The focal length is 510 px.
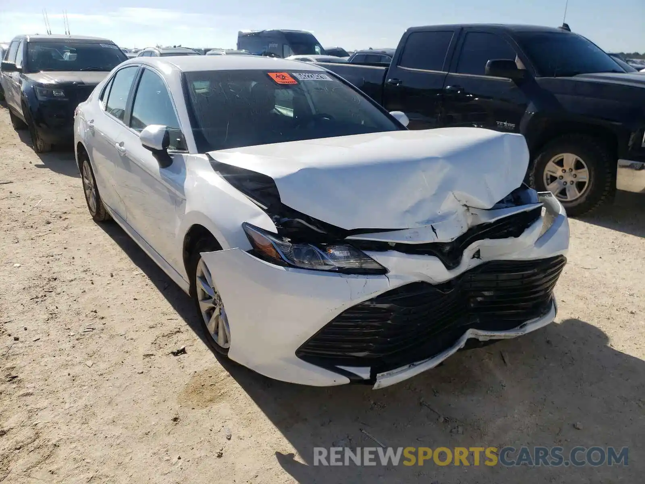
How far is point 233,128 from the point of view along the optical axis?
3133 millimetres

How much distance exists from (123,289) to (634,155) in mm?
4765

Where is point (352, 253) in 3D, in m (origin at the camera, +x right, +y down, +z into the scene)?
(0.13, 0.05, 2.22)

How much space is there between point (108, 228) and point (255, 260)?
329 centimetres

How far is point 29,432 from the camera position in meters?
2.45

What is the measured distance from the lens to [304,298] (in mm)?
2178

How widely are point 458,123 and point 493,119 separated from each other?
0.47 m

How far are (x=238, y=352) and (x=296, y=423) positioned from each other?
0.45 m

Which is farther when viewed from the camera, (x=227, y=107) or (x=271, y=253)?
(x=227, y=107)

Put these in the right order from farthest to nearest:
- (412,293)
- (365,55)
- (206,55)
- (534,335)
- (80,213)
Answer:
1. (365,55)
2. (80,213)
3. (206,55)
4. (534,335)
5. (412,293)

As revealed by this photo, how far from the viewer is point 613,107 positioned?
4.98m

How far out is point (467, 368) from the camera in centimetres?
286

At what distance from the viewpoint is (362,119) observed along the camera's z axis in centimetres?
365

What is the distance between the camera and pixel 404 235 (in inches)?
88.7

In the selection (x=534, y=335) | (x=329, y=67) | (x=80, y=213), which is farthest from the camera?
(x=329, y=67)

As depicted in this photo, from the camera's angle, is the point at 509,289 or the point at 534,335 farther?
the point at 534,335

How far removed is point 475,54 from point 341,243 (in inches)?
192

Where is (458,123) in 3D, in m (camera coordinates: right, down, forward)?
(1.66, -1.44, 6.16)

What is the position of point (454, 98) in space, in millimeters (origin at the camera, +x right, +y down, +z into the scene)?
(1604, -1741, 6141)

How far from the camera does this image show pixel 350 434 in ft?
7.89

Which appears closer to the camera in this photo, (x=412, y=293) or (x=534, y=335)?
(x=412, y=293)

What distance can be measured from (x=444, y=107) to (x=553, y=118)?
1.35 metres

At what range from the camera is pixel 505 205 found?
2.68 meters
